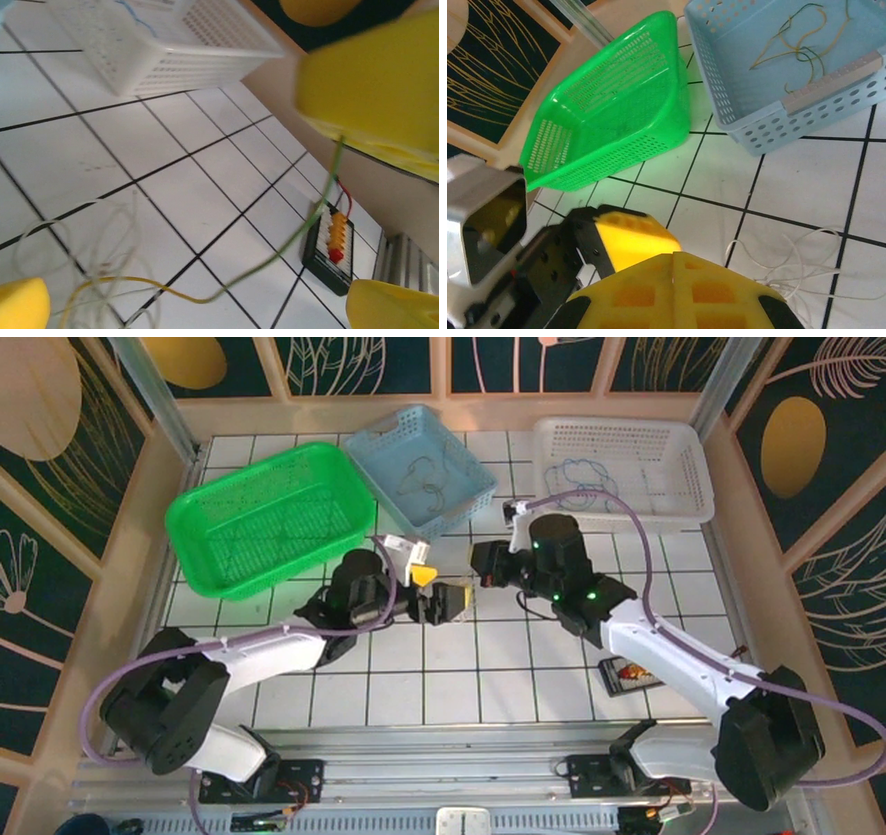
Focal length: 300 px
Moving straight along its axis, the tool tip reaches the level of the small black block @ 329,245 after 256 mm.
